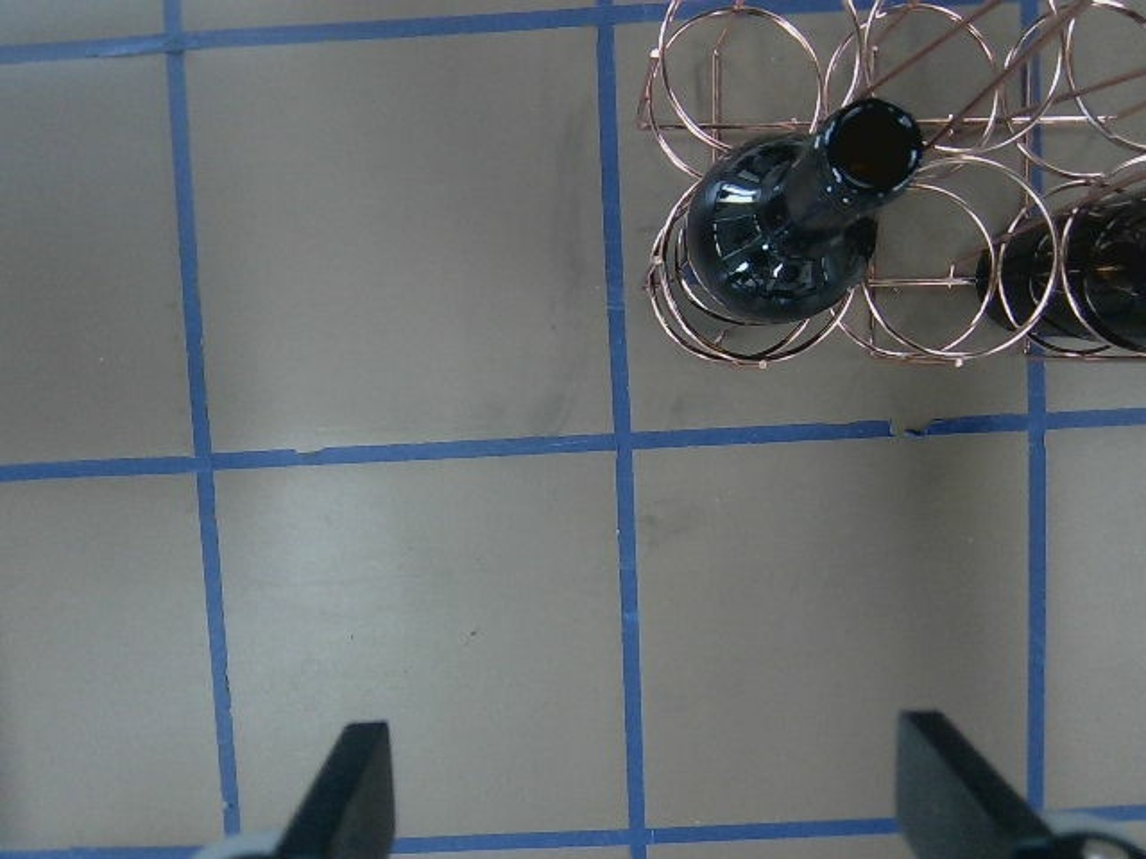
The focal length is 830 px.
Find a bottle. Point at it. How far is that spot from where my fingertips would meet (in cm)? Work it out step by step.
Where the fingertips would meet: pixel (639, 735), depth ≈ 16.0 cm
Bottle: pixel (781, 213), depth ≈ 27.2 cm
Ahead = object depth - fingertip depth = 27.2 - 16.0 = 11.2 cm
Right of the fingertips ≈ 5.4 cm
Down from the fingertips ≈ -12.9 cm
Straight-line distance = sqrt(ahead^2 + right^2 + down^2) = sqrt(11.2^2 + 5.4^2 + (-12.9)^2) = 17.9 cm
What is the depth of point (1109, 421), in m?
0.472
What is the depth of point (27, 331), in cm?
47.7
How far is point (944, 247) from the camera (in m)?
0.466
